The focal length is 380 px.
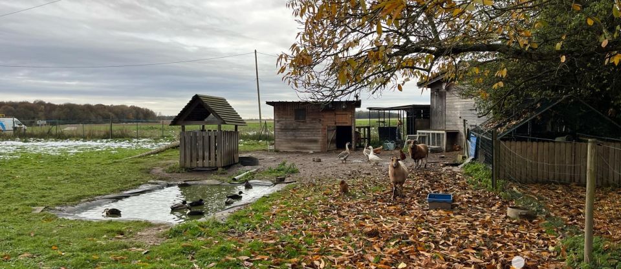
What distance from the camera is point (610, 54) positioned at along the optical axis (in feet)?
22.2

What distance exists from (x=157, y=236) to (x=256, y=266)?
2.44 m

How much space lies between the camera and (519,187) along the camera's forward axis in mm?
10258

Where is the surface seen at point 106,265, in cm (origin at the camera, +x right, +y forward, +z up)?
(-267, 504, -171)

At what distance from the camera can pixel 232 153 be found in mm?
17375

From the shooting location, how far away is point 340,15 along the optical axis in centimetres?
688

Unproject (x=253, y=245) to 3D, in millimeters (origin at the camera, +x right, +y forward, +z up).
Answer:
(-851, 5781, -1673)

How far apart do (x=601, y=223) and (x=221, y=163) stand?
13068 millimetres

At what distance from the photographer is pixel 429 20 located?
24.7 feet

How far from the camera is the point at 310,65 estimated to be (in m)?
6.86

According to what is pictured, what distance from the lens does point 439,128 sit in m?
25.8

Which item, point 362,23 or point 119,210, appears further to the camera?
point 119,210

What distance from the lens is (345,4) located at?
648 centimetres

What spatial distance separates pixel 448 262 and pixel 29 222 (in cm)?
767

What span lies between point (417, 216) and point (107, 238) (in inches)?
220

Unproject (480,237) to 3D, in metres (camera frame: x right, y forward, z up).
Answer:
(2.73, 6.19, -1.66)

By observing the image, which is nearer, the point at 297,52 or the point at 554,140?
the point at 297,52

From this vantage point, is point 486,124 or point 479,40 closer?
point 479,40

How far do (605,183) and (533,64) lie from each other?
147 inches

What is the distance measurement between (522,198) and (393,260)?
492 centimetres

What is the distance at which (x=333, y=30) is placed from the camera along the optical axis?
708cm

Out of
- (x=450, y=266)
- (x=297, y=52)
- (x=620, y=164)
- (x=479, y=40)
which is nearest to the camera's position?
(x=450, y=266)

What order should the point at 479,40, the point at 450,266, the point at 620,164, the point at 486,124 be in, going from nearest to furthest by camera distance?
the point at 450,266 → the point at 479,40 → the point at 620,164 → the point at 486,124
